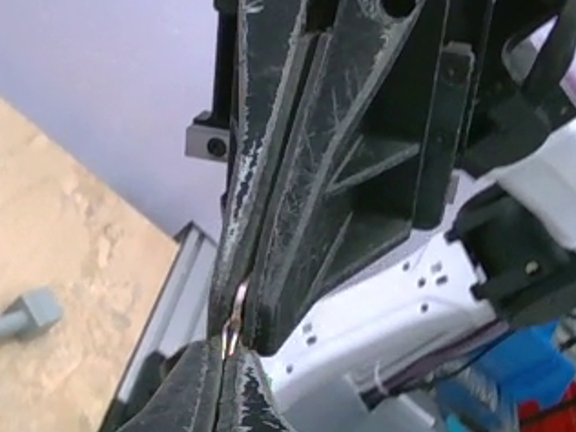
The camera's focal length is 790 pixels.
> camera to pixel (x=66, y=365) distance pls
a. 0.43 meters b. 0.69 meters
b
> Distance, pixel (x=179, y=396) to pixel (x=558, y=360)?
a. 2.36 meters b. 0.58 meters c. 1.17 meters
c
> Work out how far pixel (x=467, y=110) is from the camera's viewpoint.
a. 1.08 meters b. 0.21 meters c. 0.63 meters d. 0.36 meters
b
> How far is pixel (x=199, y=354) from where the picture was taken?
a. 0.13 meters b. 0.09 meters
a
